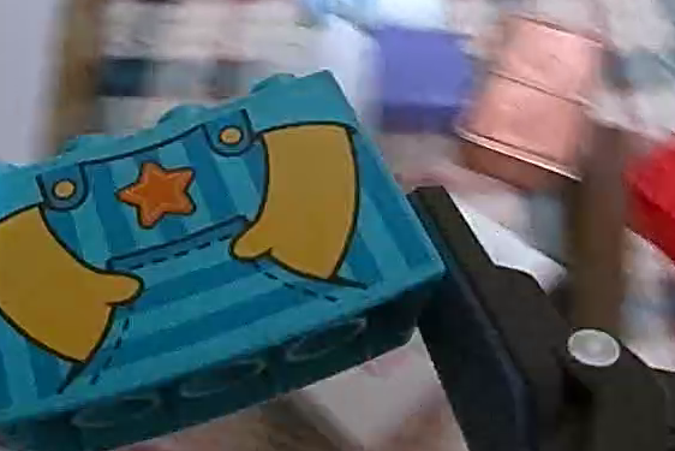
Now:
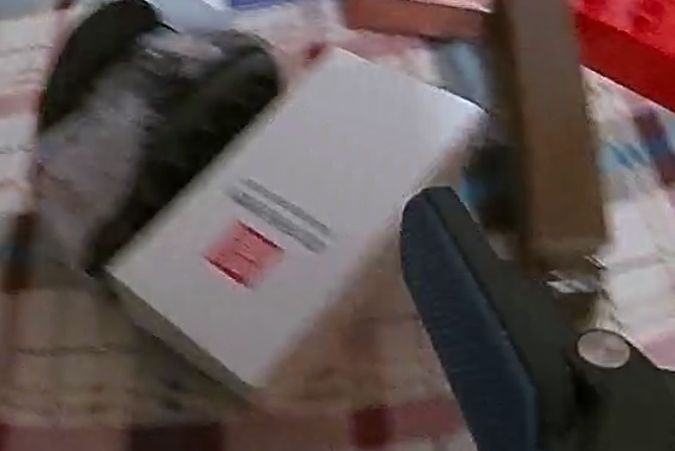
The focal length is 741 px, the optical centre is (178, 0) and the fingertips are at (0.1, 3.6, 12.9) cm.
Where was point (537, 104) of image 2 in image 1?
[591, 253]
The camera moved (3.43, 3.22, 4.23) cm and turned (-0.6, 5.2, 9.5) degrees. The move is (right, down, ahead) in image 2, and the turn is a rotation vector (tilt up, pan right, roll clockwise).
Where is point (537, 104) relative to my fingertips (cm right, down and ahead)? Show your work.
Same point in image 1: (591, 253)
Lens distortion: too large to triangulate
Depth ≈ 14.6 cm
Right of the camera ≈ 7.8 cm
Down from the camera ≈ 2.2 cm
From the fingertips = (right, down, depth) − fingertips = (7.8, 2.2, 14.6) − (0.1, 3.6, 12.9) = (7.7, -1.4, 1.7) cm
Would closing now pinch that exact spot? no
